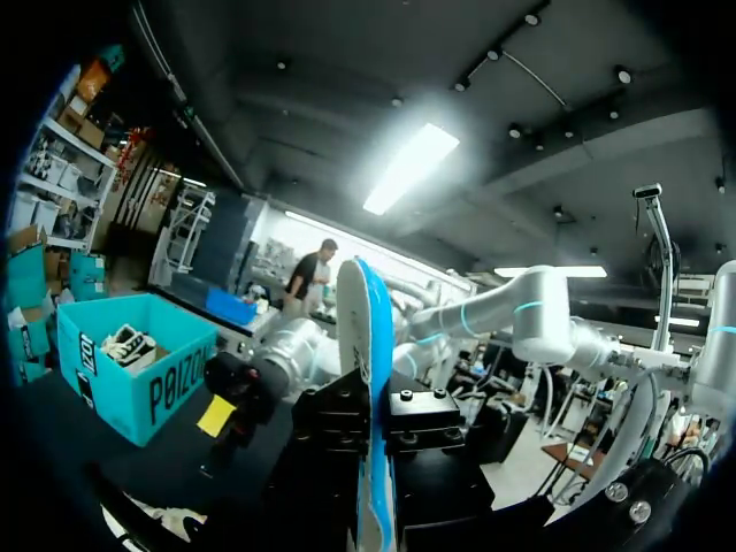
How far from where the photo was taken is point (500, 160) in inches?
81.26

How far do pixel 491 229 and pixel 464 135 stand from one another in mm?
1879

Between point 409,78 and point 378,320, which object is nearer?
point 378,320

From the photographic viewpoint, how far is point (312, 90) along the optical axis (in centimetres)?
191.3

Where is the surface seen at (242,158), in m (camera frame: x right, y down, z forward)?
(-2.239, -2.111, 3.273)

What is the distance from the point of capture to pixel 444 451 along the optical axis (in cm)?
6.4

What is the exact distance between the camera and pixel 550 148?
141.4 centimetres

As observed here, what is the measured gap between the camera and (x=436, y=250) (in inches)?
190.55

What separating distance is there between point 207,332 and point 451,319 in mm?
661

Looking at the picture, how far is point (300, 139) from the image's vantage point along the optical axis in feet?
9.489

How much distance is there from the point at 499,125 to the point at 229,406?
8.080ft

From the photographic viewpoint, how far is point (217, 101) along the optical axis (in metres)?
2.039

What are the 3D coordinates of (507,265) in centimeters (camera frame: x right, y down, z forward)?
(264.7, -35.4, 431.6)

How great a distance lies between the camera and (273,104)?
2.218 metres

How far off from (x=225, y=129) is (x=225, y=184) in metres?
1.282

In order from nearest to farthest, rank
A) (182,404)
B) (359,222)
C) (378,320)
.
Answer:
(378,320)
(182,404)
(359,222)

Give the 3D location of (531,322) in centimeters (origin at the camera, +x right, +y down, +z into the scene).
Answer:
(28.8, 7.3, 37.4)

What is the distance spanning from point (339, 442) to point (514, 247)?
172.73 inches

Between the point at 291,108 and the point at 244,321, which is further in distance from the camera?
the point at 291,108

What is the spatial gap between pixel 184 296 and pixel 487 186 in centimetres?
292.0

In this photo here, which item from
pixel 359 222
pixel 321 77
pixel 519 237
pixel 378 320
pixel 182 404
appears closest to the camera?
pixel 378 320

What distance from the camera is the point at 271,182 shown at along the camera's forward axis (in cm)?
436.2

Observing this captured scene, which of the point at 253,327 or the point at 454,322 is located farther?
the point at 253,327
